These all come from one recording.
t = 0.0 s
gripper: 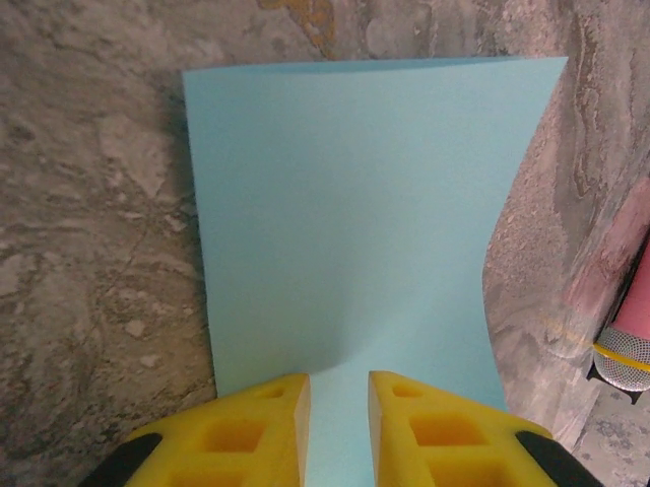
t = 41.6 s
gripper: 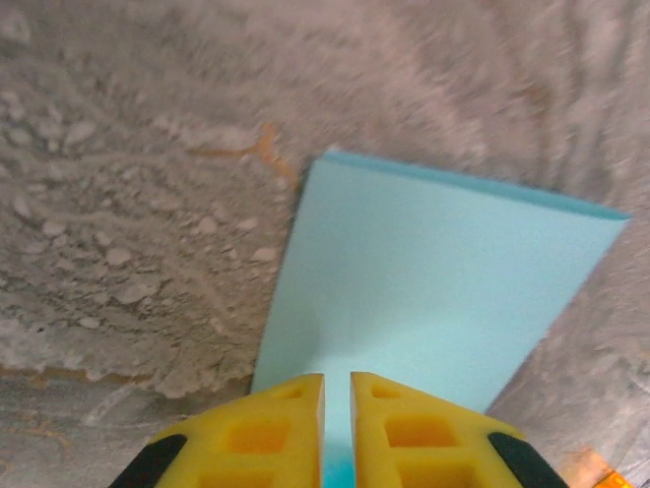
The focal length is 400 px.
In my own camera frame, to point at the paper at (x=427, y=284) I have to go up.
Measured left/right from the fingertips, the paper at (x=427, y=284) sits 2 cm right.
